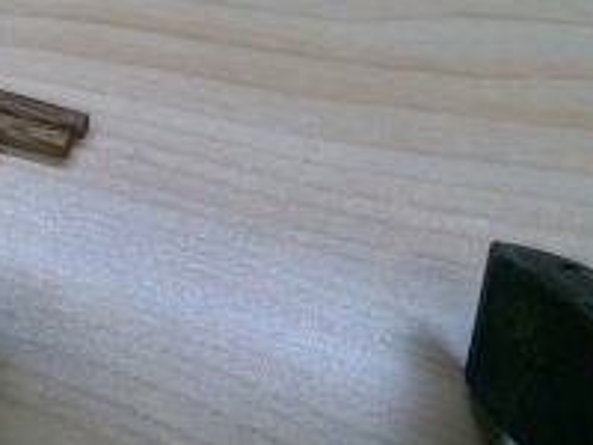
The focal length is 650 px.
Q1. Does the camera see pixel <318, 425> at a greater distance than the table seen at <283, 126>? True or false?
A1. false

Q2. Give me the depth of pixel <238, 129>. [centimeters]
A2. roughly 12.4 cm

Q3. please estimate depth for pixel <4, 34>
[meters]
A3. roughly 0.127 m

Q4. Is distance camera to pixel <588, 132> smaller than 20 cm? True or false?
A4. true

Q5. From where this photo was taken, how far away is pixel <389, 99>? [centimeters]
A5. roughly 13.4 cm

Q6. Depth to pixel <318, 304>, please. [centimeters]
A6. roughly 10.9 cm

